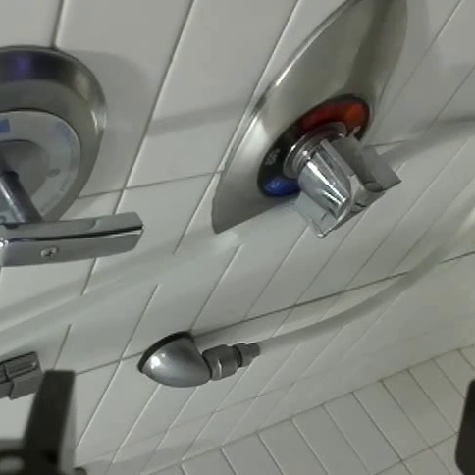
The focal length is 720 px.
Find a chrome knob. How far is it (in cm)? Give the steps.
Pixel: (343, 173)
Edge pixels: (304, 137), (361, 211)
Size in pixels = sqrt((361 - 304)^2 + (211 - 137)^2) = 93 px
True size ≈ 6.6 cm
Distance from the camera = focal length * true size / size in pixels = 720 * 6.6 / 93 = 51.1 cm
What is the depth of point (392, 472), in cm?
118.6
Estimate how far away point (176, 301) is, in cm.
62.0
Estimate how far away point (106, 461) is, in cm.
87.3
